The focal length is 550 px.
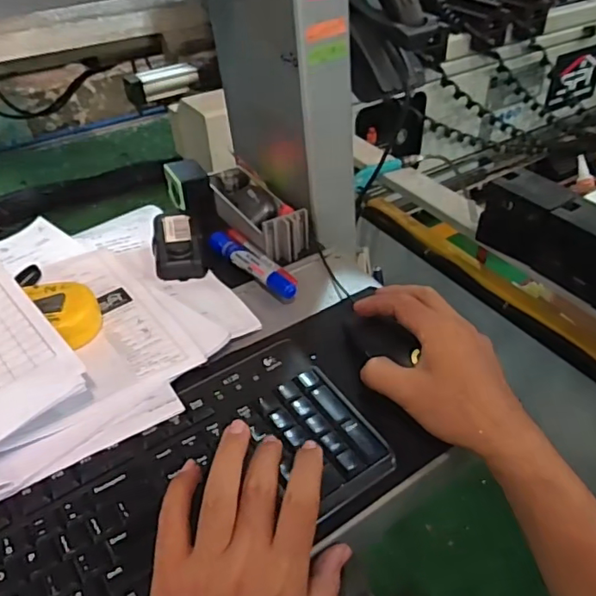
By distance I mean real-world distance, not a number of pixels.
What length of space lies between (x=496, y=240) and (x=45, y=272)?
0.89 meters

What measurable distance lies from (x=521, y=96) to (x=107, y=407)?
255.9 cm

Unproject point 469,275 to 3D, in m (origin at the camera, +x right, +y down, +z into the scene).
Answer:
(0.415, -0.052, 1.312)

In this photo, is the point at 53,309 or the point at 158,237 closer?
the point at 53,309

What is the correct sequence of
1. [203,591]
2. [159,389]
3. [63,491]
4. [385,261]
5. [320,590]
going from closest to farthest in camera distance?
[203,591] → [320,590] → [63,491] → [159,389] → [385,261]

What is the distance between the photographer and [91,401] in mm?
418

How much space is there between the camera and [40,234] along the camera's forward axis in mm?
622

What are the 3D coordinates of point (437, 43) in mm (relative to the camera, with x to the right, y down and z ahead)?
(505, -907, 2036)

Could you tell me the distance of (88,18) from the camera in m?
2.18

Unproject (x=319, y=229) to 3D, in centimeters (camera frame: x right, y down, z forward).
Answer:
(2.5, -7.6, 63.8)

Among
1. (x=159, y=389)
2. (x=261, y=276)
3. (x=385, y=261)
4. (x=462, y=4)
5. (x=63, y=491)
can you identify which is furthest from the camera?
(x=462, y=4)

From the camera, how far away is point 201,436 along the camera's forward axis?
0.39m

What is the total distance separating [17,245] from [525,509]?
54.8 cm

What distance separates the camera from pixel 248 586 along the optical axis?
0.954ft

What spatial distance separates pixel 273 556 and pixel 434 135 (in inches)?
87.38

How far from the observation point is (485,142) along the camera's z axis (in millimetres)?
2553

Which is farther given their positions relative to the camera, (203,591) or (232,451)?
(232,451)

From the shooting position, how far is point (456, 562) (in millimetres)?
1339

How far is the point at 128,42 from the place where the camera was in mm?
2297

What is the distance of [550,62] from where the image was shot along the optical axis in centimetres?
254.6

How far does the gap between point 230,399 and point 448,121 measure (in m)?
2.10

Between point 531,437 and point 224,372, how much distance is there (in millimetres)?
235

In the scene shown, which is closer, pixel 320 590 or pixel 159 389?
pixel 320 590
